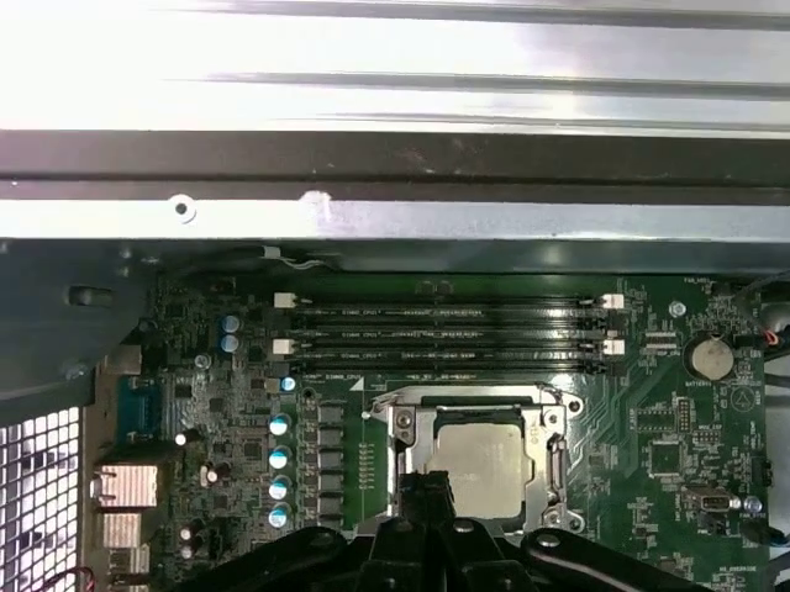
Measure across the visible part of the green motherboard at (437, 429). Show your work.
Actual size ≈ 29.1 cm
Opposite edges: (157, 425), (765, 434)
Size in the image = √((765 − 157)² + (434 − 425)²) = 608 px
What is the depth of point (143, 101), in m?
0.255
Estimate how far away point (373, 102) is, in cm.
25.9
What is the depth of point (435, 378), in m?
0.231
